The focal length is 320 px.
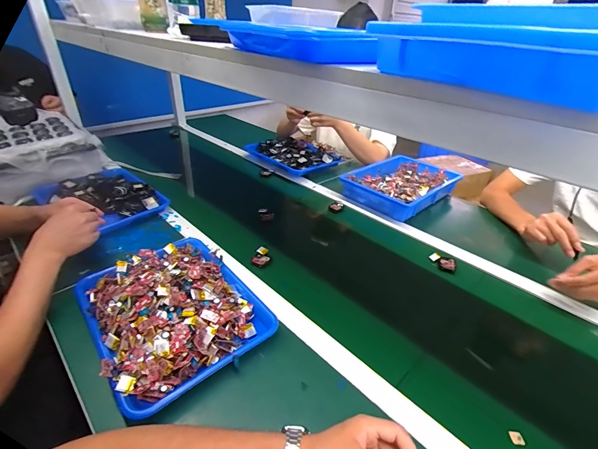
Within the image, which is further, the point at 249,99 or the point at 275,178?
the point at 249,99

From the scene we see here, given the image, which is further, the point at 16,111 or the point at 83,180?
the point at 83,180

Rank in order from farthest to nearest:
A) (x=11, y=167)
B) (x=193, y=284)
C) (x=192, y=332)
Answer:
1. (x=11, y=167)
2. (x=193, y=284)
3. (x=192, y=332)

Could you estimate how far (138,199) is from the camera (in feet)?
2.724

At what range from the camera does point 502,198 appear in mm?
884

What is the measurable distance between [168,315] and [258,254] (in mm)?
249

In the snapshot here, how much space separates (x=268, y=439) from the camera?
0.350m

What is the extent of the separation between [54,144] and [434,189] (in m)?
1.072

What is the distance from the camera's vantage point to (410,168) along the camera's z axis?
43.10 inches

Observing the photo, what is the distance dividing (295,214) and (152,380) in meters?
0.935

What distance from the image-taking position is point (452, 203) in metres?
1.019

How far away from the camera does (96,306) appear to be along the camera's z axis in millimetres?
521

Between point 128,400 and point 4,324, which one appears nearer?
point 128,400

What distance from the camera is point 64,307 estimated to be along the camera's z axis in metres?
0.569

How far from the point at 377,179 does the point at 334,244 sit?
422 mm

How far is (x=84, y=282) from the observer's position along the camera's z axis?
60.0 centimetres

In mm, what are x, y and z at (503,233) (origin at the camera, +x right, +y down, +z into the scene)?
(558, 23, 864)

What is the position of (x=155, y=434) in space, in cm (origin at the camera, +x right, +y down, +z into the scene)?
(-15.5, 22.8, 34.2)

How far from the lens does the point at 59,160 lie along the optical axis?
2.972ft

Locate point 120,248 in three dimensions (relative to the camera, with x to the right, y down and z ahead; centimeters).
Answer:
(-40.6, 5.5, 72.0)

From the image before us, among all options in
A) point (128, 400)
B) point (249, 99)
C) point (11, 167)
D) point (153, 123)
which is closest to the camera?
point (128, 400)

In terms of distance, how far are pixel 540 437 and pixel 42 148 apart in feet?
3.943

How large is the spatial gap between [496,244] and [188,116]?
1558 millimetres
